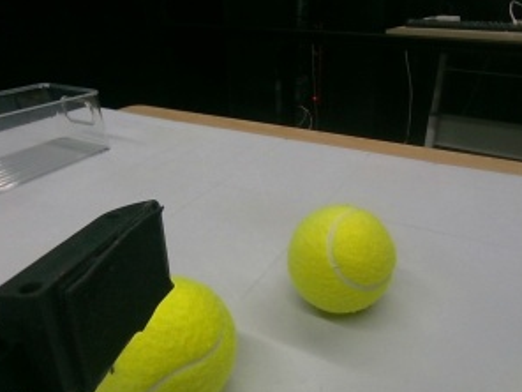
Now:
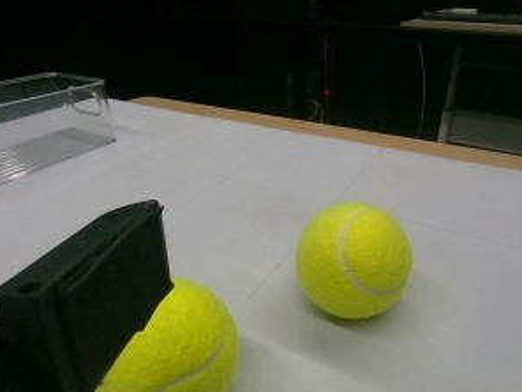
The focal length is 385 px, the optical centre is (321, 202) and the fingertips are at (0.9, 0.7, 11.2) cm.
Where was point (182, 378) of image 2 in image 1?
[186, 366]
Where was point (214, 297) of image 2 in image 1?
[213, 293]
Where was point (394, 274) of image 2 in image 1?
[378, 270]
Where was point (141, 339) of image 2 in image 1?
[148, 331]
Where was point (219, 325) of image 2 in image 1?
[218, 319]
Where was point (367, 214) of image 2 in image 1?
[353, 215]
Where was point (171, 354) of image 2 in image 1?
[176, 344]
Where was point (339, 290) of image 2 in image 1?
[328, 286]
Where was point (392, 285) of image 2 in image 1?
[377, 280]
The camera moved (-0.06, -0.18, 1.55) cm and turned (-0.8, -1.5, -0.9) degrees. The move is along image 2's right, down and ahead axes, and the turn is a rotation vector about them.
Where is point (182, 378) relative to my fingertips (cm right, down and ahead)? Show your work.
In image 1: (186, 366)
Lens distortion: small
Corrected for the turn = (186, 366) rotated by (0.8, 1.5, 0.9) degrees = (195, 356)
Parallax in y = 356 - 378 = -22 px
Pixels from centre = 356 - 202 = 154 px
Depth = (focal length * move down - pixels from centre * move ahead) / parallax = (385 * (-0.18) - 154 * 1.55) / (-22) = (-69.3 - 238.7) / (-22) = -308 / (-22) = 14.0 cm
Right of the camera = (x - centre x) * depth / focal length = (182 - 321) * 14.0 / 385 = -5.1 cm
Down from the camera = (y - centre y) * depth / focal length = (378 - 202) * 14.0 / 385 = 6.4 cm
From the fingertips = (right, down, depth) - fingertips = (-5.1, 6.4, 14.0) - (0.9, 0.7, 11.2) = (-6.0, 5.7, 2.8) cm
If I closed now, would that point be between the fingertips? no
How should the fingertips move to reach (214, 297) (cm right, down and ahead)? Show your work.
In image 1: (213, 293)
Lens distortion: small
Corrected for the turn = (213, 293) rotated by (0.8, 1.5, 0.9) degrees = (223, 285)
Parallax in y = 285 - 297 = -12 px
Pixels from centre = 285 - 202 = 83 px
Depth = (focal length * move down - pixels from centre * move ahead) / parallax = (385 * (-0.18) - 83 * 1.55) / (-12) = (-69.3 - 128.65) / (-12) = -197.95 / (-12) = 16.5 cm
Right of the camera = (x - centre x) * depth / focal length = (214 - 321) * 16.5 / 385 = -4.6 cm
Down from the camera = (y - centre y) * depth / focal length = (297 - 202) * 16.5 / 385 = 4.1 cm
From the fingertips = (right, down, depth) - fingertips = (-4.6, 4.1, 16.5) - (0.9, 0.7, 11.2) = (-5.5, 3.4, 5.3) cm
If I closed now, would that point be between the fingertips? no
